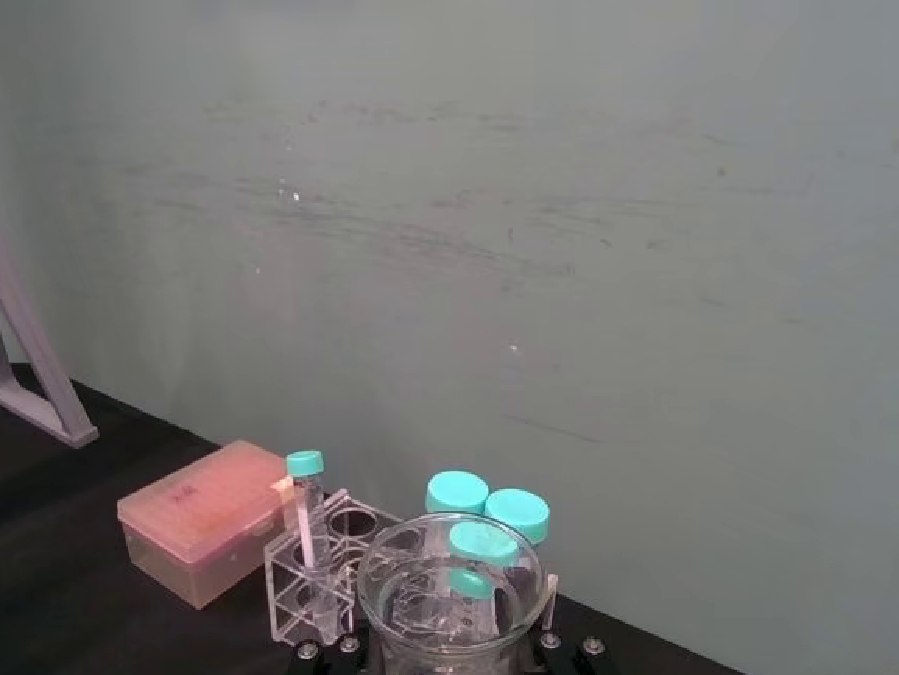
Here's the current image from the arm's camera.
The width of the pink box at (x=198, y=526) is 0.11 metres.
